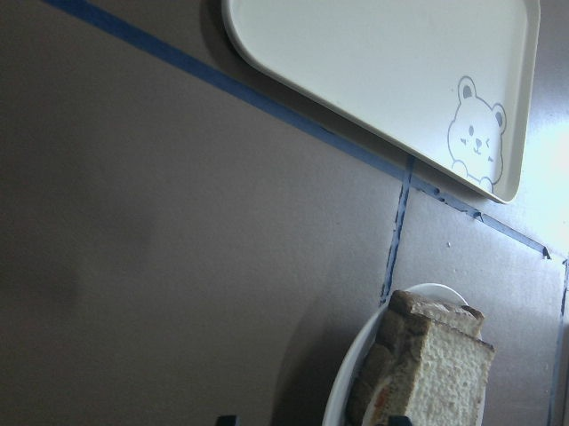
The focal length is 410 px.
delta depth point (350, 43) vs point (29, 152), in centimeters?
11.9 centimeters.
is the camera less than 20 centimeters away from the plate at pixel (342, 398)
No.
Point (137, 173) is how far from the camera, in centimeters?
20.2 centimeters.
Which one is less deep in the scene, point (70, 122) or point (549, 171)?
Point (70, 122).
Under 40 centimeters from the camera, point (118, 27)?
Yes.
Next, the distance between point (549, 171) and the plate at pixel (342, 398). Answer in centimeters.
47.1 centimeters.
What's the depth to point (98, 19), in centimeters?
18.8 centimeters.
